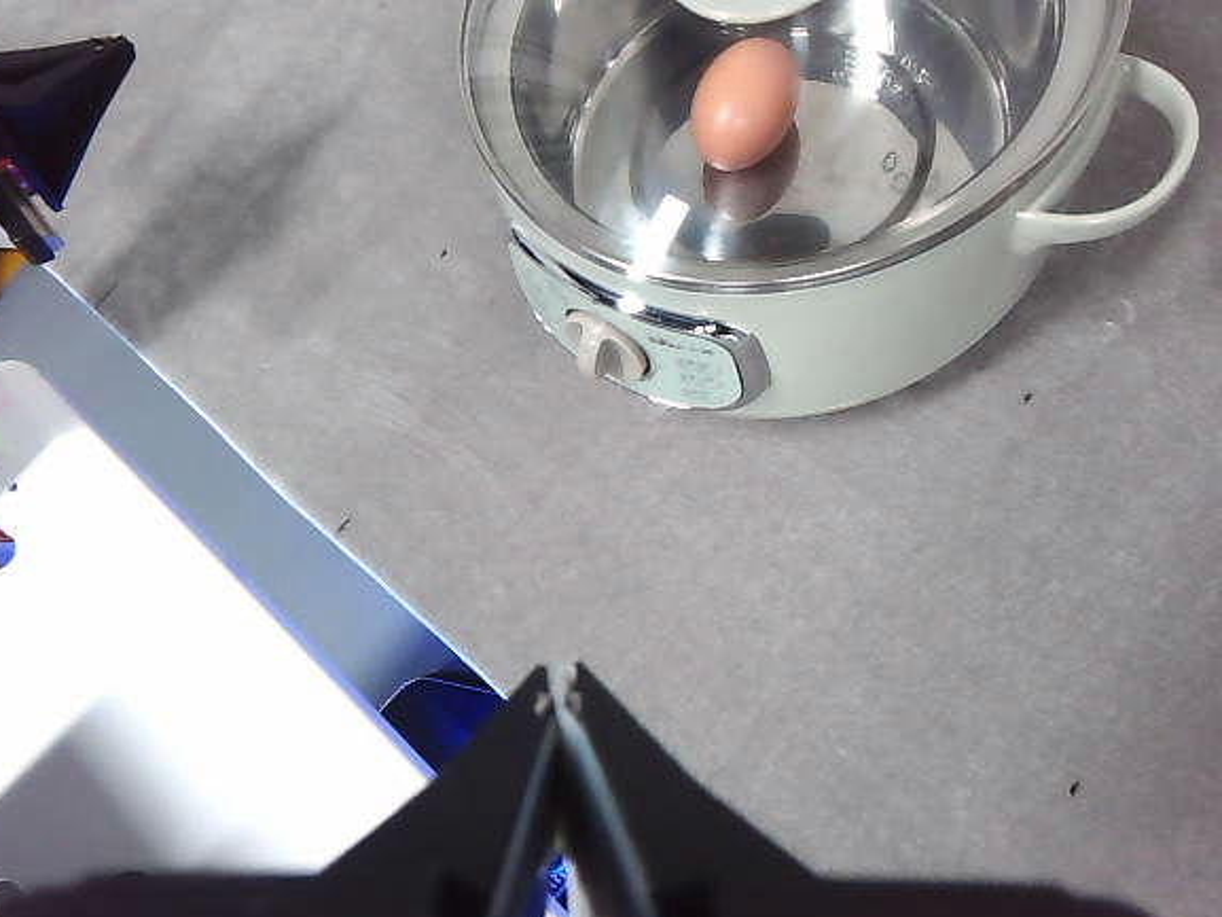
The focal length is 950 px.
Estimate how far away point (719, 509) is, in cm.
44.5
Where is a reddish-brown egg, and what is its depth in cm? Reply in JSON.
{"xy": [746, 102], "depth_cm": 40.7}
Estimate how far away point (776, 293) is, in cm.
32.6
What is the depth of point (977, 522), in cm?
41.5
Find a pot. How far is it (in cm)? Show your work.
Location: (863, 297)
Edge pixels: (505, 210), (1157, 210)
Span in pixels = 1157 - 505 = 652 px
True span ≈ 22.4 cm
Distance from the camera = focal length * true span / span in pixels = 950 * 22.4 / 652 = 32.6 cm
